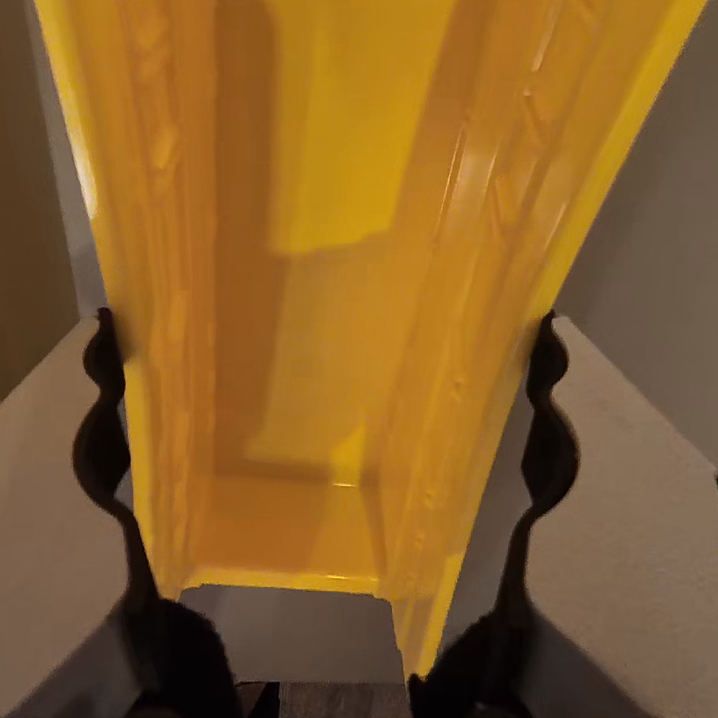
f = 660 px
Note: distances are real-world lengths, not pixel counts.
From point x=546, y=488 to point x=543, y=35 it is 3.9 in.
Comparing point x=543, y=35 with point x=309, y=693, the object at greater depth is point x=309, y=693.
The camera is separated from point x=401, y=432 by 9.3 in.
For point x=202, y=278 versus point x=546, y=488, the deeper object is point x=202, y=278.
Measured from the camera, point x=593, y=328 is 10.6 in away.
